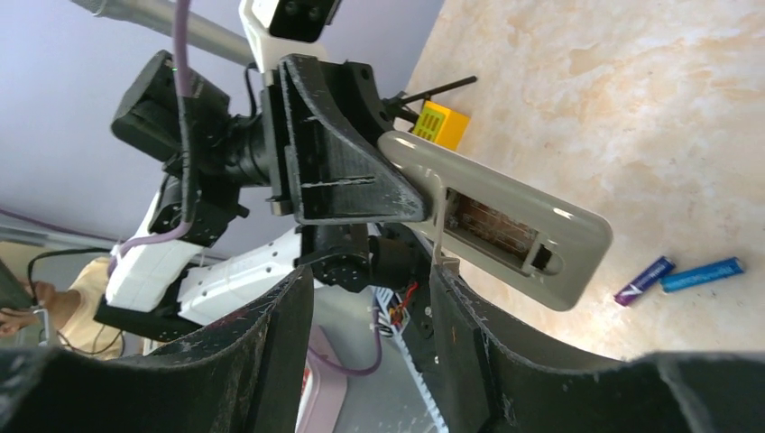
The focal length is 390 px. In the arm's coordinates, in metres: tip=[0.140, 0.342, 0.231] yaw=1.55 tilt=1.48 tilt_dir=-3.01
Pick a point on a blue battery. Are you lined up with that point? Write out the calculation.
Blue battery: pixel (729, 266)
Going straight down, the gripper lands at: (667, 340)
Gap right in the picture ~ 0.049 m
Gap up in the picture ~ 0.031 m
Picture right, in the arm's axes = (cos(yaw), sin(yaw)) = (cos(1.55), sin(1.55)) = (0.021, 1.000)
Picture up, in the arm's axes = (-sin(yaw), cos(yaw)) = (-1.000, 0.021)
Move = gap right * picture right + gap up * picture up = 0.049 * (0.021, 1.000) + 0.031 * (-1.000, 0.021) = (-0.030, 0.050) m
Goal = tip + move = (0.140, 0.342) + (-0.030, 0.050) = (0.110, 0.392) m
Distance to move = sqrt((-0.030)**2 + 0.050**2) = 0.058 m
Lined up (within 0.02 m)? 0.058 >= 0.02, so no
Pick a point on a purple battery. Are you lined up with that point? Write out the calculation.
Purple battery: pixel (662, 266)
Going straight down, the gripper lands at: (667, 340)
Gap right in the picture ~ 0.016 m
Gap up in the picture ~ 0.043 m
Picture right, in the arm's axes = (cos(yaw), sin(yaw)) = (cos(1.55), sin(1.55)) = (0.021, 1.000)
Picture up, in the arm's axes = (-sin(yaw), cos(yaw)) = (-1.000, 0.021)
Move = gap right * picture right + gap up * picture up = 0.016 * (0.021, 1.000) + 0.043 * (-1.000, 0.021) = (-0.043, 0.017) m
Goal = tip + move = (0.140, 0.342) + (-0.043, 0.017) = (0.097, 0.359) m
Distance to move = sqrt((-0.043)**2 + 0.017**2) = 0.046 m
Lined up (within 0.02 m)? 0.046 >= 0.02, so no
